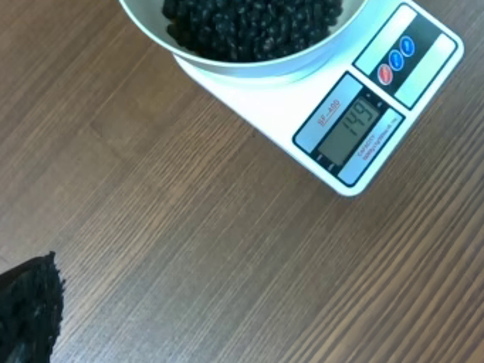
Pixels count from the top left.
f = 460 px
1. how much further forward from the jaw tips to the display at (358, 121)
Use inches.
I'd say 9.0in.
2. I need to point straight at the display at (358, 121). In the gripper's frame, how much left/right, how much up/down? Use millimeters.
Shift 53mm right and 74mm down.
